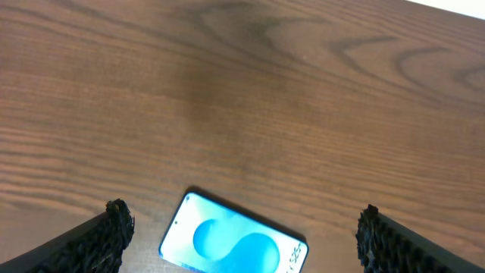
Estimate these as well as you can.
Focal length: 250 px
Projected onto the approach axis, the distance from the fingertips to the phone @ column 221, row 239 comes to 12.7 cm.
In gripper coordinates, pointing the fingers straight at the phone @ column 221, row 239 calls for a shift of 2.5 cm to the left and 15.3 cm down.
